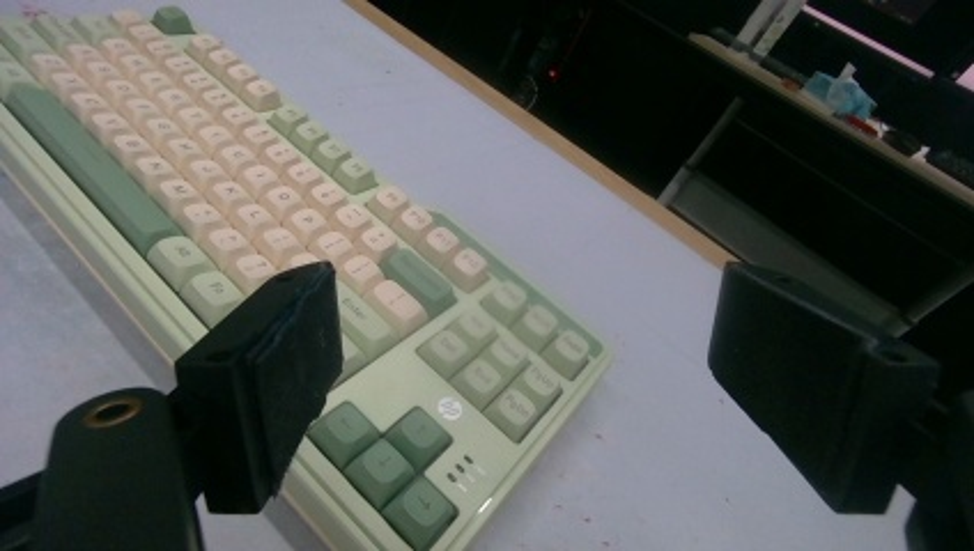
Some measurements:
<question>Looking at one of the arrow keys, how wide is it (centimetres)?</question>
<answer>1.7 cm.</answer>
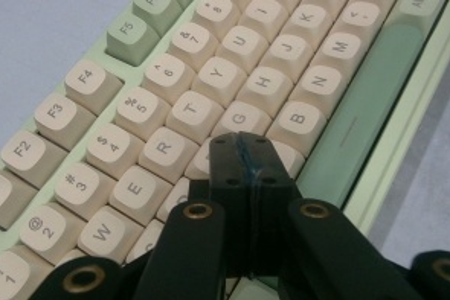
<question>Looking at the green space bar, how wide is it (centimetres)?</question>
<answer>1.7 cm.</answer>
